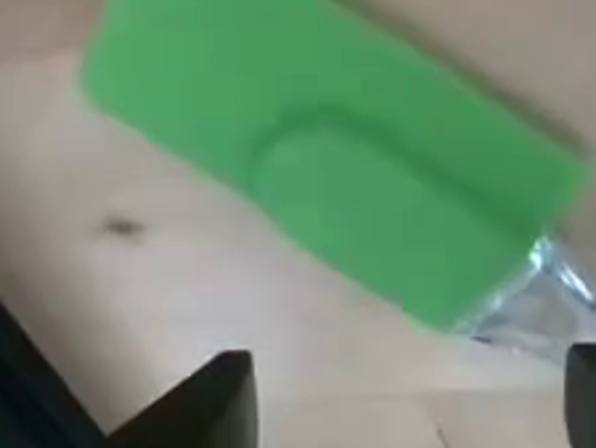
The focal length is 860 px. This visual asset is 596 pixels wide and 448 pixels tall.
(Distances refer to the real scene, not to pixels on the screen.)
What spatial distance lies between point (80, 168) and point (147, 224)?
1.5 centimetres

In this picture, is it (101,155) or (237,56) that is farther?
(101,155)

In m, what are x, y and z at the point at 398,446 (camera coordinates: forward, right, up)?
(0.169, 0.020, -0.044)

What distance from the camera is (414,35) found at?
11.1 centimetres

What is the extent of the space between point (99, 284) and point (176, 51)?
6.3 centimetres

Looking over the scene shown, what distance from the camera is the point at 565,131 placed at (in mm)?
113

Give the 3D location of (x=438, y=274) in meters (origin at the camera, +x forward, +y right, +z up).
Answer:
(0.130, 0.021, -0.008)

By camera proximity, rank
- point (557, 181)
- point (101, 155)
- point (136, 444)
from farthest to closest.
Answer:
point (101, 155) → point (557, 181) → point (136, 444)

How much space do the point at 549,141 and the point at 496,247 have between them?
0.061 feet

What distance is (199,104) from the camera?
0.408 feet

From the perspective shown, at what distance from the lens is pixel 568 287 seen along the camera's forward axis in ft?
0.426

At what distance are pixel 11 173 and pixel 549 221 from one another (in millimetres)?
93

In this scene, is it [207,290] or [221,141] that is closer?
[221,141]

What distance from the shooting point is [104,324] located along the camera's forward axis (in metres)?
0.175

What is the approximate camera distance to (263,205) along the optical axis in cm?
13.2

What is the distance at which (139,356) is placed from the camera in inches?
7.03

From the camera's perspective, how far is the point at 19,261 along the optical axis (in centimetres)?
17.0

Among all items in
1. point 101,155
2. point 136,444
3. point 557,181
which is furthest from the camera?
point 101,155

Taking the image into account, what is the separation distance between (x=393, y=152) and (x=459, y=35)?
19mm

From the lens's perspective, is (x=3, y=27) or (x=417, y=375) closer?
(x=3, y=27)

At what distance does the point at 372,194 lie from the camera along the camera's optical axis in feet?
0.406

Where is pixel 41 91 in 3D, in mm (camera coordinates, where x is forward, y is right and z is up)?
(139, -41, 21)
